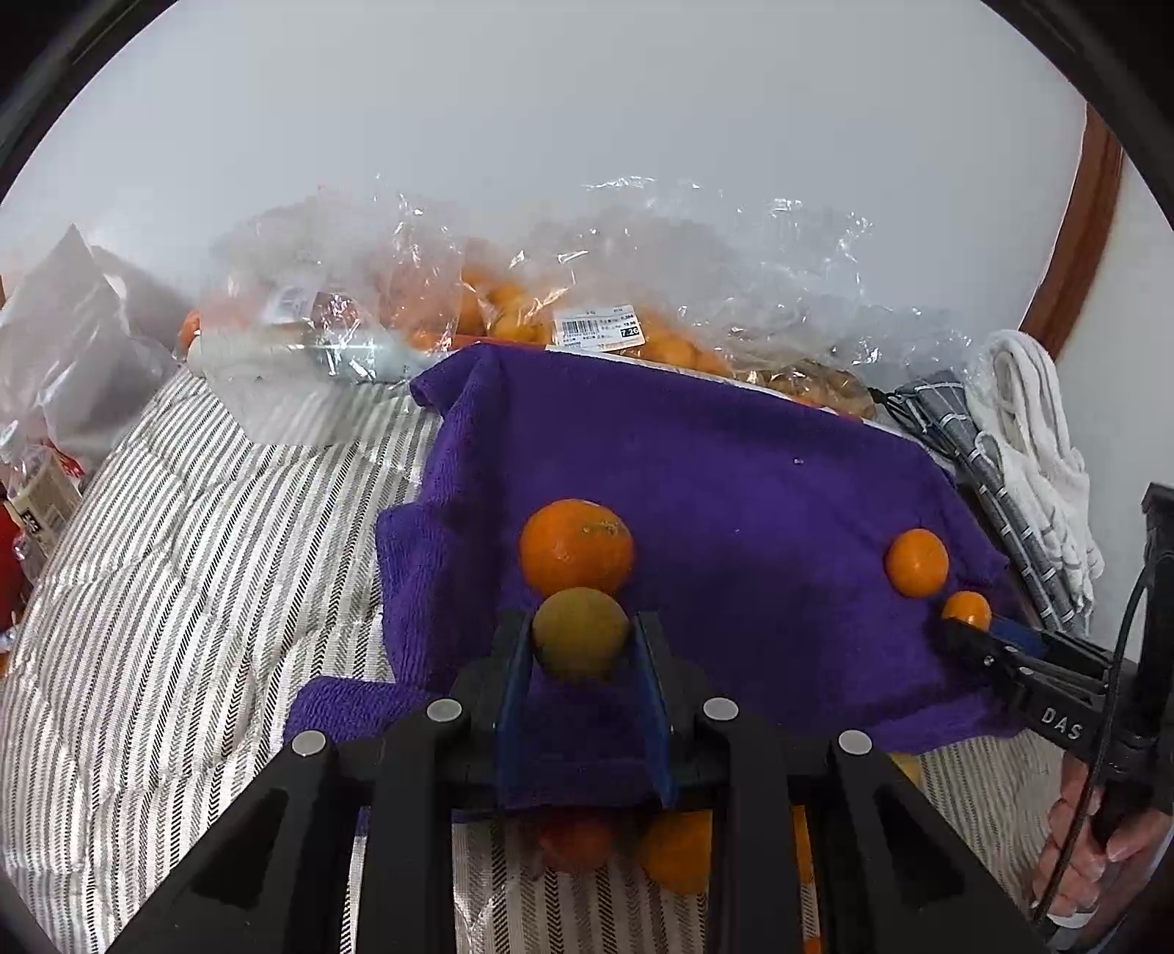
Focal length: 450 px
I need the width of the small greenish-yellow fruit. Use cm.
Something like 2.3 cm.
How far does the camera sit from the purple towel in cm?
The depth is 24.3 cm.
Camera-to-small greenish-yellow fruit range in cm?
The depth is 10.7 cm.
